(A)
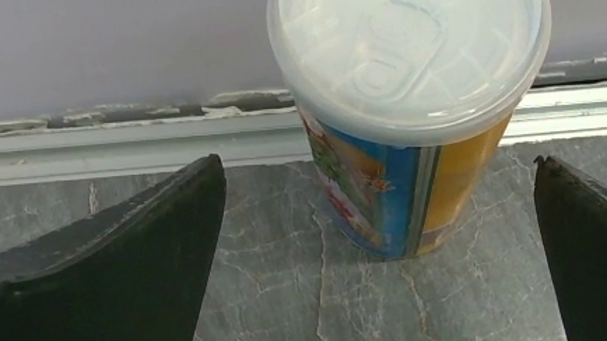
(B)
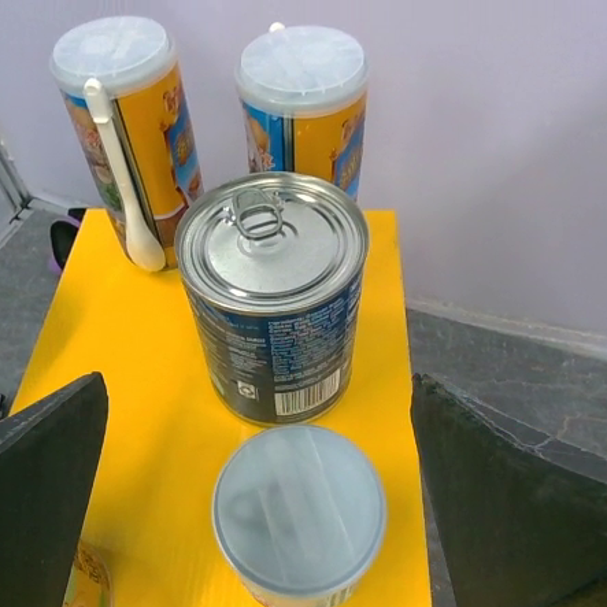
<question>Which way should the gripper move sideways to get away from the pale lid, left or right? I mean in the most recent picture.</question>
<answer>right</answer>
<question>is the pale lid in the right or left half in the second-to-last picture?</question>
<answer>right</answer>
